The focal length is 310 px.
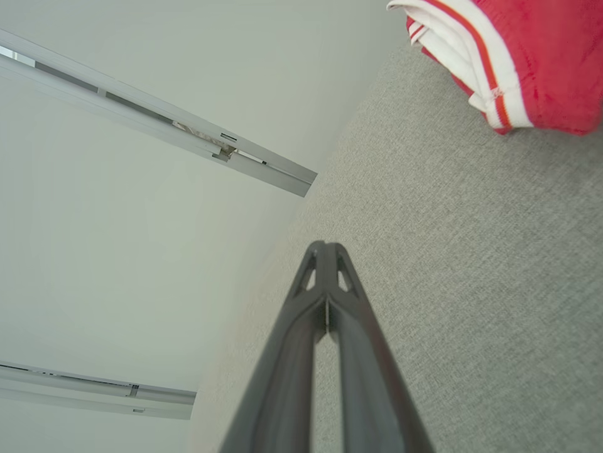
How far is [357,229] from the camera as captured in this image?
268mm

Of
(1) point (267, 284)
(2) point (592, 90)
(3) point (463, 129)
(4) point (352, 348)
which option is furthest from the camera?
(1) point (267, 284)

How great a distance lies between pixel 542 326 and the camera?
0.121m

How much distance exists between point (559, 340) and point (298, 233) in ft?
1.039

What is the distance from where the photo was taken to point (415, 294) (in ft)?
0.606

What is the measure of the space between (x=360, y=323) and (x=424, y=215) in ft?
0.489

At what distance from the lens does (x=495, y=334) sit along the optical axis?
5.38 inches

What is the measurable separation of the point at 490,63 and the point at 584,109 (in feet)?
0.147

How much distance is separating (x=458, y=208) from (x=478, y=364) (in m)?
0.084

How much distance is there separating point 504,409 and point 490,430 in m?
0.012

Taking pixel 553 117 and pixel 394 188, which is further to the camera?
pixel 394 188

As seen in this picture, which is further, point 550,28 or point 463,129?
point 463,129

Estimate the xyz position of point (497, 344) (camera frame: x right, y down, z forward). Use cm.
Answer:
(8.9, 5.3, 13.4)

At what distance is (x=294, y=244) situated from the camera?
15.85 inches

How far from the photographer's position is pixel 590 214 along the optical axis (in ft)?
0.385

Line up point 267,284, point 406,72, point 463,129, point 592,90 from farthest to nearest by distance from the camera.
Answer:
point 267,284 > point 406,72 > point 463,129 > point 592,90

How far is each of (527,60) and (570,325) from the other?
105 millimetres

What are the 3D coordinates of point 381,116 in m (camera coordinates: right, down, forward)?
(0.080, -0.110, 0.304)

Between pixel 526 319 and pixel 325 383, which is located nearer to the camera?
pixel 526 319

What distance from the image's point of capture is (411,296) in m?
0.187

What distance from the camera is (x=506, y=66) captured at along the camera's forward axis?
4.75 inches

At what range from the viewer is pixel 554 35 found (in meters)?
0.105

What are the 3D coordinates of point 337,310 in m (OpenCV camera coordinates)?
(0.009, 0.021, 0.076)
